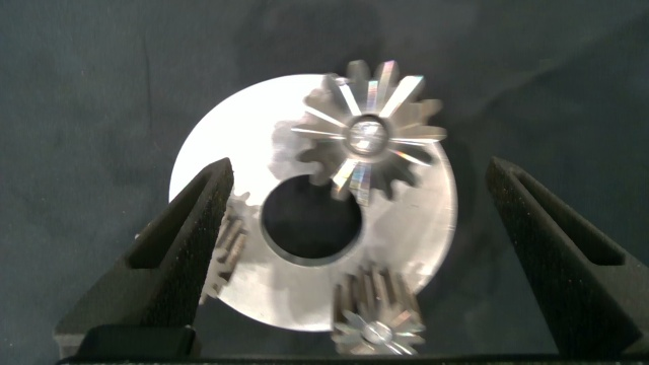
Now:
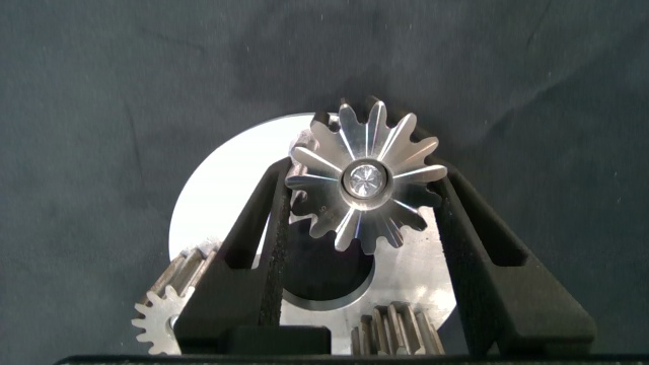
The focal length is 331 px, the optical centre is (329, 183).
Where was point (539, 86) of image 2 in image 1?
[533, 72]
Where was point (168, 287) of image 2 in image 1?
hidden
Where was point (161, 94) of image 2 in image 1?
[181, 37]
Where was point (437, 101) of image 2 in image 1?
[439, 75]
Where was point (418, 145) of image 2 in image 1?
[423, 105]
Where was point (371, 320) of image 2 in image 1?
[354, 279]
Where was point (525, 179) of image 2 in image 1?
[511, 159]
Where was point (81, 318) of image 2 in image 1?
[71, 254]
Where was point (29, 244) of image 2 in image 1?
[29, 173]
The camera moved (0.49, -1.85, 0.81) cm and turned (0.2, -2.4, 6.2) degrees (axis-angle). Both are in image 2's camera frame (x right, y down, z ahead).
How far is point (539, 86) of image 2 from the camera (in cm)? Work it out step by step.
In image 1: (533, 72)
Lens distortion: small
Corrected for the turn = (533, 72) rotated by (-0.2, 2.4, -6.2) degrees = (539, 48)
Disparity in y = 48 - 86 = -38 px
Pixels from centre = 48 - 183 = -135 px
Depth = (focal length × move down - pixels from centre × move ahead) / disparity = (331 × (-1.85) - (-135) × 0.81) / (-38) = (-612.35 - (-109.35)) / (-38) = -503 / (-38) = 13.2 cm
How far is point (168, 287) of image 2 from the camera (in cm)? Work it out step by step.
In image 1: hidden, so can't triangulate
Depth by eye ≈ 12.1 cm
